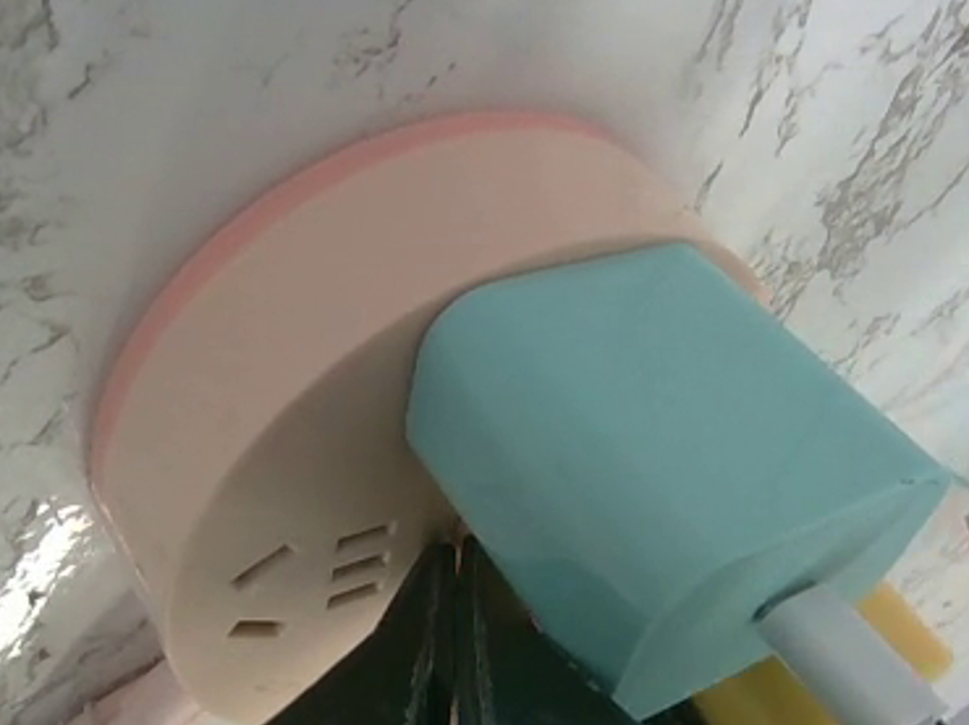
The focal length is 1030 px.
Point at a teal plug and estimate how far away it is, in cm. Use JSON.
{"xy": [663, 469], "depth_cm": 9.6}
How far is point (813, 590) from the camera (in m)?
0.104
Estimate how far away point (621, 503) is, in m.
0.095
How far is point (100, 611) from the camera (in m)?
0.166
